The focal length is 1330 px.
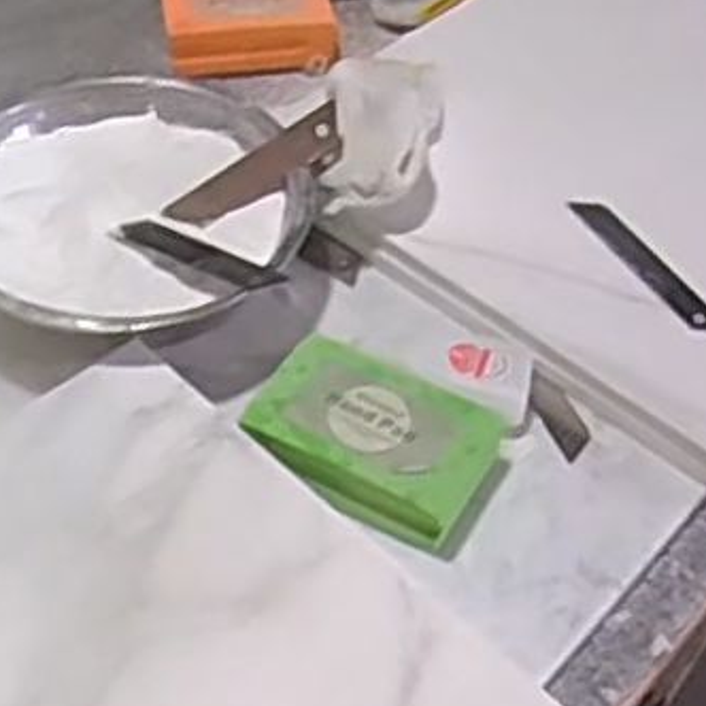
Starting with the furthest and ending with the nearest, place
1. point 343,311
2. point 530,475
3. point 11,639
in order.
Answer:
point 343,311 > point 530,475 > point 11,639

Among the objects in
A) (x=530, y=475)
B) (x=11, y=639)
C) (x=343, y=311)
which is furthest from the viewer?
(x=343, y=311)

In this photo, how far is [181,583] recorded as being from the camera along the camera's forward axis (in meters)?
0.481

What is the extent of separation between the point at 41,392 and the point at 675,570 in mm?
274

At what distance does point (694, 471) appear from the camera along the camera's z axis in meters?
0.565

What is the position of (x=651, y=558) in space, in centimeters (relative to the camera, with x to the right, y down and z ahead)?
(12.3, 8.4, 54.4)

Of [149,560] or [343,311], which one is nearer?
[149,560]

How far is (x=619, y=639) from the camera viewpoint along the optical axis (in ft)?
1.719

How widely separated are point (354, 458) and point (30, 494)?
12.4 cm

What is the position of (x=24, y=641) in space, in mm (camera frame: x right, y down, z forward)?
(-112, 98, 464)

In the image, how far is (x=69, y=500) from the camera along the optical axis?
0.508 meters

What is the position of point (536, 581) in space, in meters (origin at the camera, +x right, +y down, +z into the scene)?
(0.074, 0.091, 0.531)

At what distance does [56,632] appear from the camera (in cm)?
46.7

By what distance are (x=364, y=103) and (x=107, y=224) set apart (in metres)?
0.137

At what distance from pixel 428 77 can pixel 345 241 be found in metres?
0.101

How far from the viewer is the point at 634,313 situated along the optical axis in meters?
0.602

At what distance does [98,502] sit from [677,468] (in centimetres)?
24.3

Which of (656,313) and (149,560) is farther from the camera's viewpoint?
(656,313)

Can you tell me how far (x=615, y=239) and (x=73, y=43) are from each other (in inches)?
13.08

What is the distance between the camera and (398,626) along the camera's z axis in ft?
1.585

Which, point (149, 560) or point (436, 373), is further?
point (436, 373)

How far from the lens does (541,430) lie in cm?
57.9

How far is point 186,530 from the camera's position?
496mm
